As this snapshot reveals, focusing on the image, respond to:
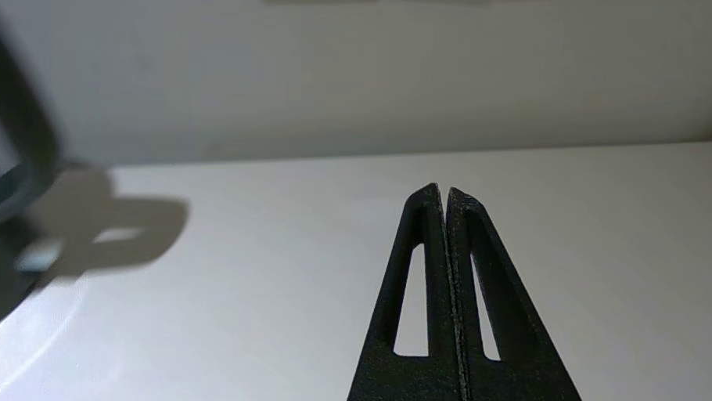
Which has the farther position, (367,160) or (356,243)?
(367,160)

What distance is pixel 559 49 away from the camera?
0.436 meters

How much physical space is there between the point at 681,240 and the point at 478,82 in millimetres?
216

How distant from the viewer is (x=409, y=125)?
1.584 ft

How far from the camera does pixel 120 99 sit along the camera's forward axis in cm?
45.5

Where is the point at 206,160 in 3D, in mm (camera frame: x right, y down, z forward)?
(-141, -37, 501)

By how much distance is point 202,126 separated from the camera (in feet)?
1.558

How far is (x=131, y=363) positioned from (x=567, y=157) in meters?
0.386

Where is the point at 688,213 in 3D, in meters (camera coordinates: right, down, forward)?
(0.278, 0.011, 0.400)

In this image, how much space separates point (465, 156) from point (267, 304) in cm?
22.4

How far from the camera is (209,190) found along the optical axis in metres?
0.430

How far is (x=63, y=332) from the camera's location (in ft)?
1.102

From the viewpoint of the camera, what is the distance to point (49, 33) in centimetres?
41.6

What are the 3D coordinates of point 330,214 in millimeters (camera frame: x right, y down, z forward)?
(-19, 11, 408)

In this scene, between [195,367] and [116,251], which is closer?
[195,367]

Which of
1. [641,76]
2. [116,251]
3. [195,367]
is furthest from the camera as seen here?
[641,76]

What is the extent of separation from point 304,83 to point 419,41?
0.105m

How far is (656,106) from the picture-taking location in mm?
476

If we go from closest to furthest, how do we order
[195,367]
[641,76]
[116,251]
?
[195,367] → [116,251] → [641,76]

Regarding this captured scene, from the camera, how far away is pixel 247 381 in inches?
12.04

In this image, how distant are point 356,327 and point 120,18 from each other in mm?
296

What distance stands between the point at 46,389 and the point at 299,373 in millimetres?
146
